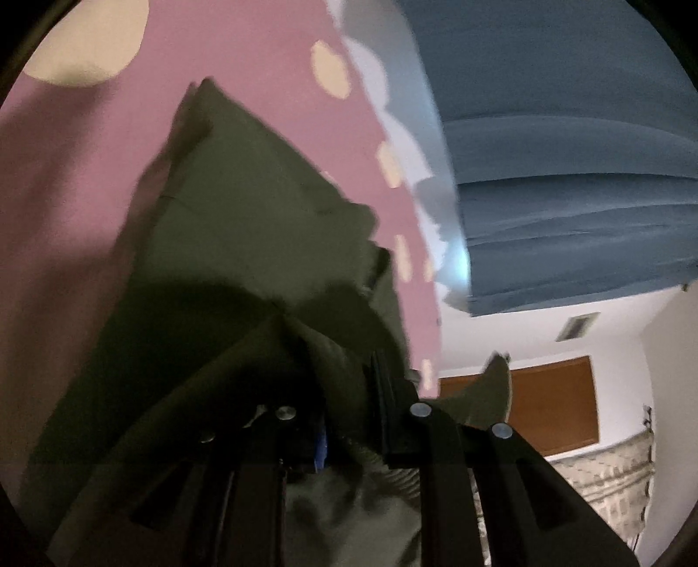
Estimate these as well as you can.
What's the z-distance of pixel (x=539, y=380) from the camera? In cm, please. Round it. 185 cm
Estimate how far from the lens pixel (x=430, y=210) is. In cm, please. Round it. 90 cm
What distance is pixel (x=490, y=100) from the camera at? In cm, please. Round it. 45 cm
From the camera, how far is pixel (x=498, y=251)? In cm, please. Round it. 92 cm
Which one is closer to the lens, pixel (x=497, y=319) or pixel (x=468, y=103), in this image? pixel (x=468, y=103)
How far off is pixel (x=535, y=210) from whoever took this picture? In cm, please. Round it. 68 cm
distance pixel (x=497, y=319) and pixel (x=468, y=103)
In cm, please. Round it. 133 cm
